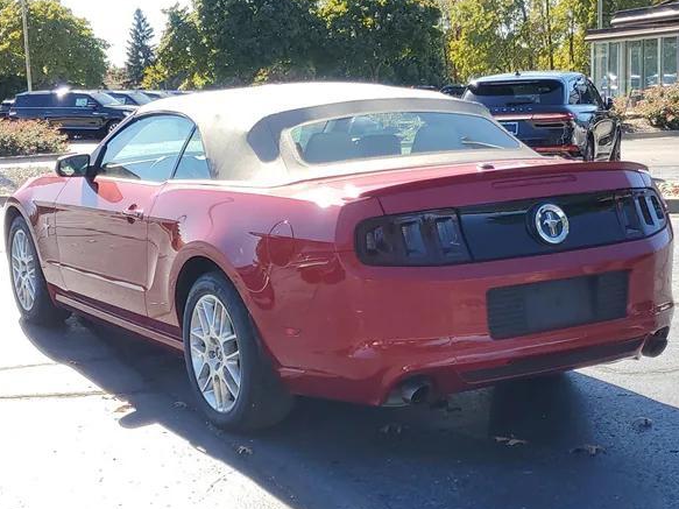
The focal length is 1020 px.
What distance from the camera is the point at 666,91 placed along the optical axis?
28.5 metres

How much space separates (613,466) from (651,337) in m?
0.66

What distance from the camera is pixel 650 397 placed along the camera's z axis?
502 cm

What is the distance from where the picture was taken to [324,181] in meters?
4.31

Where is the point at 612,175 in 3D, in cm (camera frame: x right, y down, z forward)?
(117, -34, 438)

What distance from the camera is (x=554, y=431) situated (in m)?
4.54

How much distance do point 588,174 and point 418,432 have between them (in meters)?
1.37

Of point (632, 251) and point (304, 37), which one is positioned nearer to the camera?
point (632, 251)

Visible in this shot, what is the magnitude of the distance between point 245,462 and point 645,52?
1433 inches

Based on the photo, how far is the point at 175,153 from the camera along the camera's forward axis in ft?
17.3

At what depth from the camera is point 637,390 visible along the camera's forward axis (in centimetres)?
515

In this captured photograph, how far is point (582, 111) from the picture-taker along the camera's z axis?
14.2m

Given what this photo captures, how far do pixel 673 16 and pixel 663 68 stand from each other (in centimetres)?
181

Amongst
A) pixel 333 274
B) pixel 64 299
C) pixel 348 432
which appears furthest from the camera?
pixel 64 299

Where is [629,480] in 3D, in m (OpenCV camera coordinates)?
(1.12, 0.87, 3.95)

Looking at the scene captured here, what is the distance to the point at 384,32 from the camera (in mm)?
48261

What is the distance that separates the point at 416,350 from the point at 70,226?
2869mm

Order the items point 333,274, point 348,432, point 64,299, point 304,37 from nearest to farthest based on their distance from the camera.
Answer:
point 333,274, point 348,432, point 64,299, point 304,37

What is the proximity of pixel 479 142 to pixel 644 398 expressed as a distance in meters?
1.50

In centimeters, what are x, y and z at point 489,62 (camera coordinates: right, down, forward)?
(804, -1028, 5461)

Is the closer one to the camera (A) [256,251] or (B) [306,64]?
(A) [256,251]

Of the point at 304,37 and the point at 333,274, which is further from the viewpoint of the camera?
the point at 304,37

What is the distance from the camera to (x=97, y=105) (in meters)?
33.5
